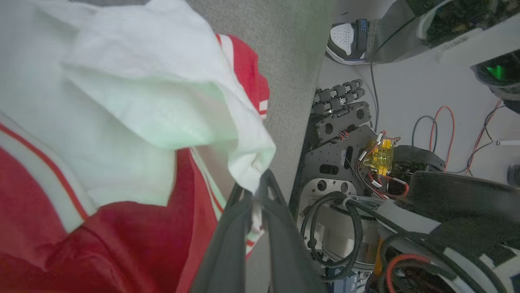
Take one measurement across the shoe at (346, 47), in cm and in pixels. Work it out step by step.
Physical span ≈ 12.4 cm
Edges: (345, 64), (348, 23)
Apparent span = √((348 - 345)² + (64 - 23)²) = 41 px
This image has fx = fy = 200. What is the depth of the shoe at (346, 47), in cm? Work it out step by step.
Distance from the camera = focal length × physical span / apparent span = 200 × 12.4 / 41 = 60.5 cm
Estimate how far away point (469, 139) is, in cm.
97.6
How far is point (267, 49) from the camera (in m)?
0.192
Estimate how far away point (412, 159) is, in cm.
55.6
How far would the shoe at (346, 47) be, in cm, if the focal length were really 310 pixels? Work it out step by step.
Distance from the camera = focal length × physical span / apparent span = 310 × 12.4 / 41 = 93.8 cm
